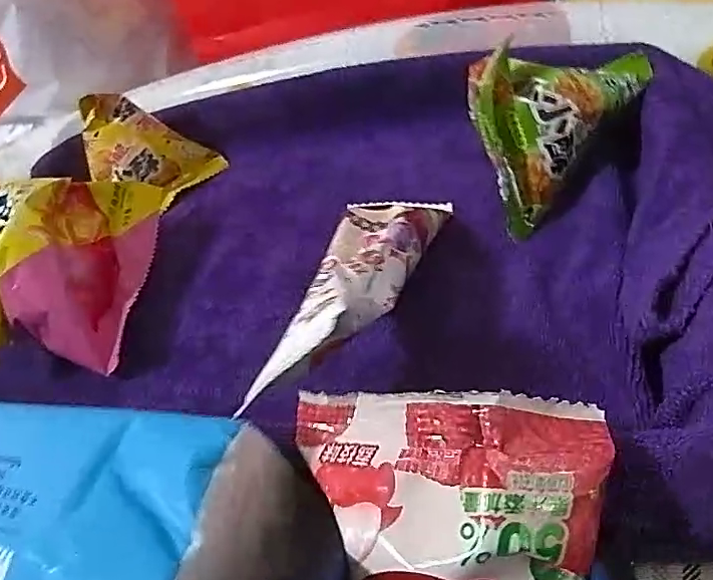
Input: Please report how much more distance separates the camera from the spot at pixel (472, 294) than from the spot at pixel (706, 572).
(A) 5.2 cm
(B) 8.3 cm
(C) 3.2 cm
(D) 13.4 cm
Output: (B) 8.3 cm
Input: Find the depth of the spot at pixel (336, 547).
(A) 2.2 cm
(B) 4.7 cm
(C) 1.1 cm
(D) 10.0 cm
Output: (D) 10.0 cm
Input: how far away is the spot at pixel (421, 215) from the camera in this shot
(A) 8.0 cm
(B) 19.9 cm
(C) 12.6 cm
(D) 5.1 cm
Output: (B) 19.9 cm
